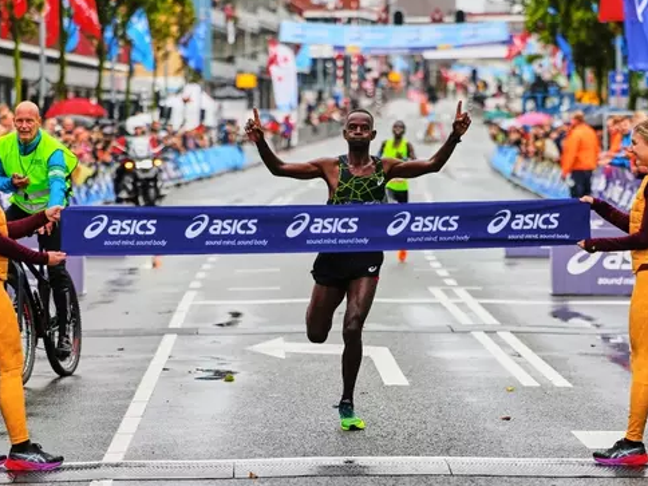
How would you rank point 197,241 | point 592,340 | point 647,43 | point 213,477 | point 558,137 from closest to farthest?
point 213,477 < point 197,241 < point 592,340 < point 647,43 < point 558,137

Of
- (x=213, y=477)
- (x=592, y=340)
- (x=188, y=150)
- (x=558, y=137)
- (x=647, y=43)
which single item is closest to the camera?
(x=213, y=477)

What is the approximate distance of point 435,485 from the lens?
9.04 m

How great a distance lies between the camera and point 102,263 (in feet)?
86.8

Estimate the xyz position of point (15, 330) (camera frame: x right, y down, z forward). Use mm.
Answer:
(-1626, 459, 9612)

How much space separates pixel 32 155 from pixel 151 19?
54.5 metres

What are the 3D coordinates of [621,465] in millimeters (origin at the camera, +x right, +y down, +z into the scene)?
(1574, 1174, 9586)

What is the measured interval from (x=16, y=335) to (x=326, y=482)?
1849 millimetres

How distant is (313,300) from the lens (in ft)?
35.7

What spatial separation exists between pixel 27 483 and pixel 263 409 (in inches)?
108

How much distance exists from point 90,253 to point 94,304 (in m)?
8.74

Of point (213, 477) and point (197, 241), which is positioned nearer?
point (213, 477)

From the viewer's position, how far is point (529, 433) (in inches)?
423

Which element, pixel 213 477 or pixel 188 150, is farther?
pixel 188 150

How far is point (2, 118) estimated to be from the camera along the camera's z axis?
30.5 m

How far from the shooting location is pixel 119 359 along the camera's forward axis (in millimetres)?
14608

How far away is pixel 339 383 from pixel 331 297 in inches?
84.9

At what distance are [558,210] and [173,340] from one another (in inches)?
219

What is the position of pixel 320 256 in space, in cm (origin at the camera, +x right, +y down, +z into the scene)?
(-2, 8, 1100)

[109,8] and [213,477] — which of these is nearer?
[213,477]

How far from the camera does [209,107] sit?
7338 cm

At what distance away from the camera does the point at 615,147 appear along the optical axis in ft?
104

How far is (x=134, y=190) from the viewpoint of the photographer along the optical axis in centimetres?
3998
